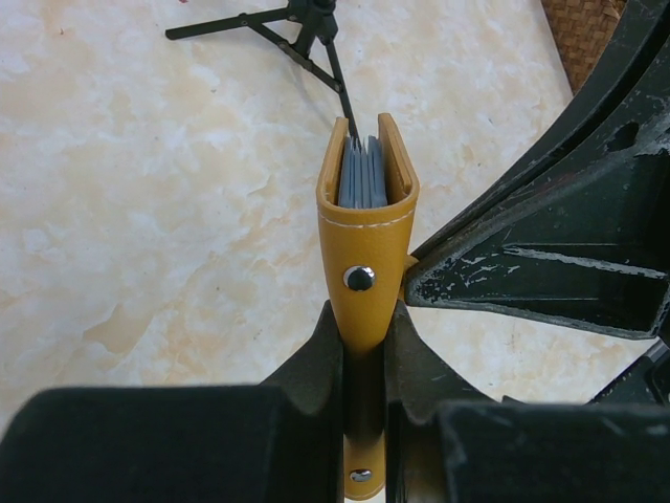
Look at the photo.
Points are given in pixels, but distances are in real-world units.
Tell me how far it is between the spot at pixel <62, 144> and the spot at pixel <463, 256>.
Approx. 30.9 centimetres.
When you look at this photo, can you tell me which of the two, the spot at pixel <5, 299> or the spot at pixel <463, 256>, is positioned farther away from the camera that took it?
The spot at pixel <5, 299>.
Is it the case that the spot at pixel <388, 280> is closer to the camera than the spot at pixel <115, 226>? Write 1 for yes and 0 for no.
1
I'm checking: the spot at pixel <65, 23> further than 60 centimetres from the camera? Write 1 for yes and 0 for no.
0
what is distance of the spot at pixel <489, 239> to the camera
Approx. 13.7 centimetres.
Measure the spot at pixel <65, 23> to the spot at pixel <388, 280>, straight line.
Approx. 37.5 centimetres.
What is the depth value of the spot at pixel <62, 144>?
Approx. 33.0 centimetres.
